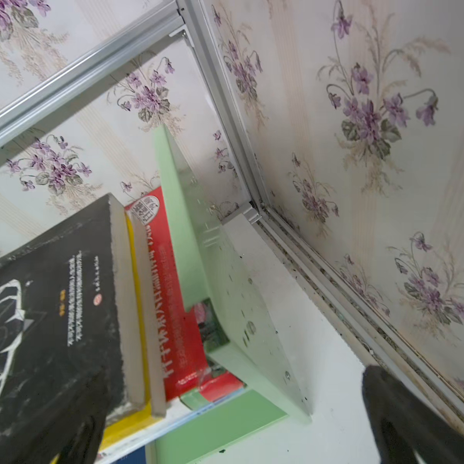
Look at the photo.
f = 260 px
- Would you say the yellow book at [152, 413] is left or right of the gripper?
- Left.
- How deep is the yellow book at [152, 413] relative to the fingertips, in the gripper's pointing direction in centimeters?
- 1.5 centimetres.
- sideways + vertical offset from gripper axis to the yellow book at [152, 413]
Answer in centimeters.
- Left 4.0 centimetres, down 4.6 centimetres.
